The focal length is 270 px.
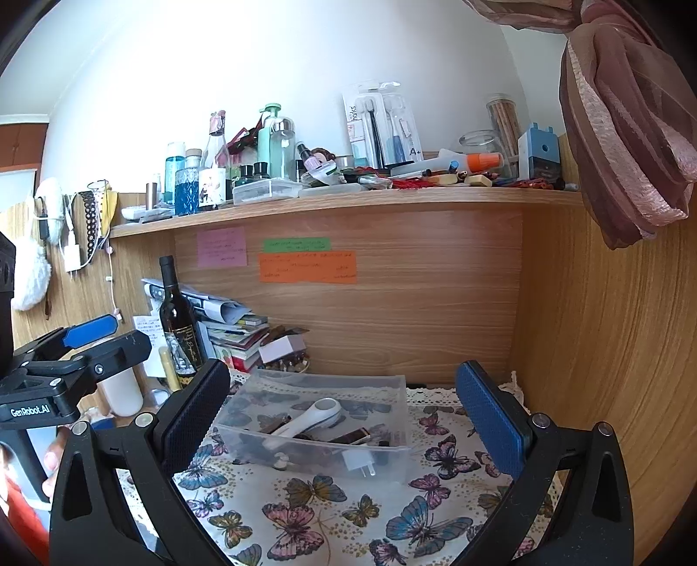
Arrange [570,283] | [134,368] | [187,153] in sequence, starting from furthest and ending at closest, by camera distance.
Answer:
[134,368] > [187,153] > [570,283]

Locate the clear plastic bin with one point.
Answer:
(318, 418)

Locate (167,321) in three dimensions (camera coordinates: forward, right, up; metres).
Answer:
(0.404, -0.312, -0.058)

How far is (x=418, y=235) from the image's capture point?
1.492 feet

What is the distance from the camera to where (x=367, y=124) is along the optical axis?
1.274ft

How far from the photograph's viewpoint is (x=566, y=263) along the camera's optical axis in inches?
9.98

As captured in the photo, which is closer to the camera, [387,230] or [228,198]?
[228,198]

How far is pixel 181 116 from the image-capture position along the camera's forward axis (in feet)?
1.68

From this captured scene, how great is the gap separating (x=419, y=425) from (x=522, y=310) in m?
0.27

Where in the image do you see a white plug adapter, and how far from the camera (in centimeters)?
(360,462), 27.3 centimeters

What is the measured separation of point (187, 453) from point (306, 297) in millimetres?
477

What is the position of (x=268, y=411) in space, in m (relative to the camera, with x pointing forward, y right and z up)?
(0.432, -0.131, -0.218)

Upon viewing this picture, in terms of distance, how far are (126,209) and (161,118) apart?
370 mm

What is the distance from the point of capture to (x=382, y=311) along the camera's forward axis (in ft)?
1.66

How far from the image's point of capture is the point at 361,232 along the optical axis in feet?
1.57

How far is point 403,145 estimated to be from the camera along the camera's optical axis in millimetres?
394

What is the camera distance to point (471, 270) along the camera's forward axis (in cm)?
44.4

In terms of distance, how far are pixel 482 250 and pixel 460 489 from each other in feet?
1.25

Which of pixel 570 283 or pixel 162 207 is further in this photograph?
pixel 162 207
